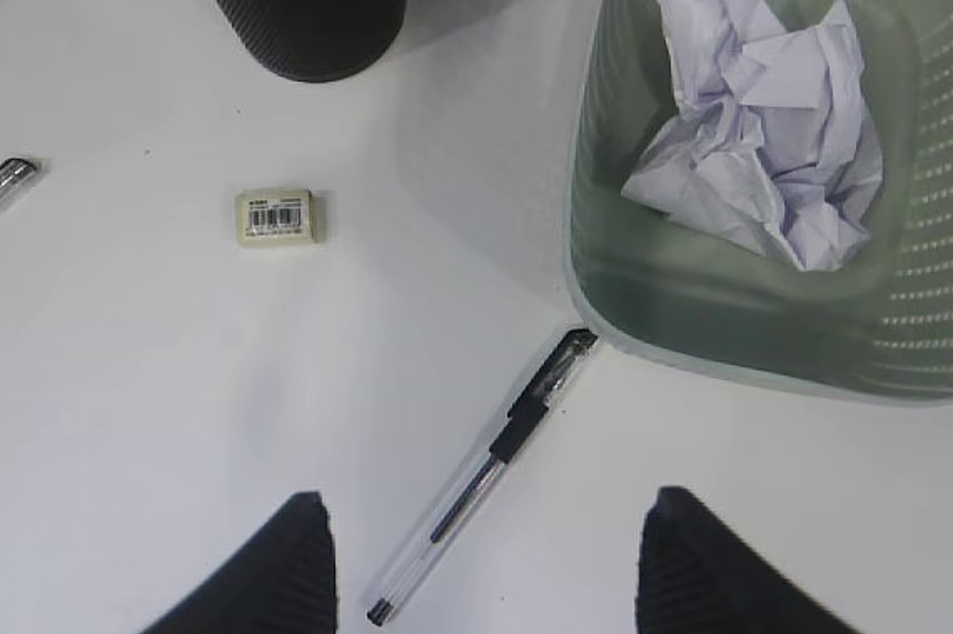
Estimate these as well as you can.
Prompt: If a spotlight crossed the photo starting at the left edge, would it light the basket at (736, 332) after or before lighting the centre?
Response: After.

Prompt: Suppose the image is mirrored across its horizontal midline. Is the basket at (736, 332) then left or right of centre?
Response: Right.

